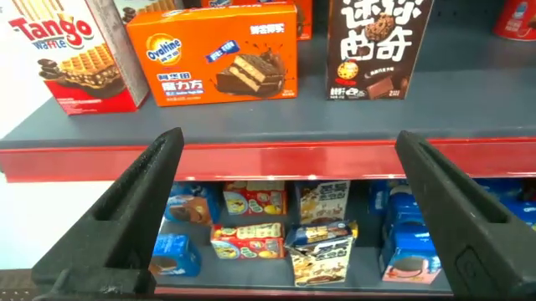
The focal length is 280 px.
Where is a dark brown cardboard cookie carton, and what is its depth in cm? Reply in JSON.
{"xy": [378, 46], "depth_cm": 27.8}
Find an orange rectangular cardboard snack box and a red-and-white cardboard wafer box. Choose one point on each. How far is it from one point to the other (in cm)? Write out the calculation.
Orange rectangular cardboard snack box: at (213, 50), depth: about 29.4 cm
Red-and-white cardboard wafer box: at (75, 54), depth: about 29.9 cm
Difference in the image plane: about 15.2 cm
Depth difference = 29.9 - 29.4 = 0.5 cm
Total distance = sqrt(difference in the image plane^2 + depth difference^2) = sqrt(15.2^2 + 0.5^2) = 15.2 cm
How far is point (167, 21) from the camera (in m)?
0.275
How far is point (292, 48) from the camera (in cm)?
29.1
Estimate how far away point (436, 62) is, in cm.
37.7
